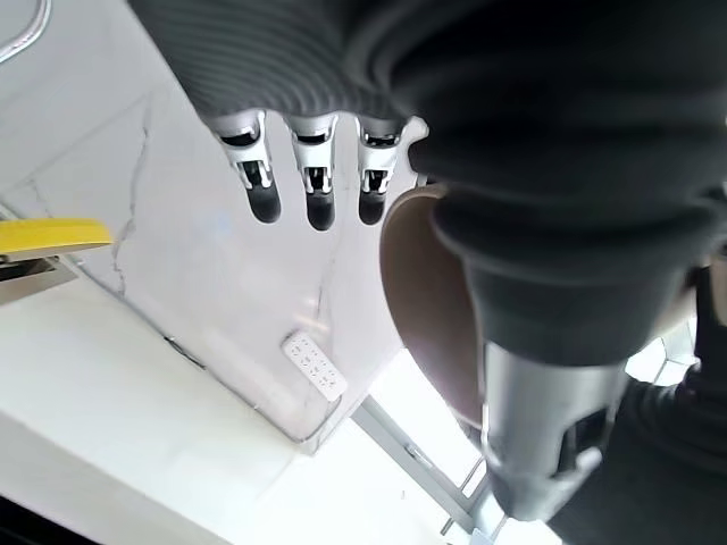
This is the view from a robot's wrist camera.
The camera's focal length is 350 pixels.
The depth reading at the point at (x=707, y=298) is 4.5 inches.
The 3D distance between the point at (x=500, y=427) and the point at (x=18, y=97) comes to 34.9 inches.
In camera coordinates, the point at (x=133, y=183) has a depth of 26.9 inches.
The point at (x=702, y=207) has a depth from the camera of 2.1 inches.
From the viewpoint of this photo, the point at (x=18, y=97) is 23.1 inches away.
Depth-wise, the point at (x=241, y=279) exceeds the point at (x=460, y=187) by 29.2 inches.
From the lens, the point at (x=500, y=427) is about 3.7 inches away.
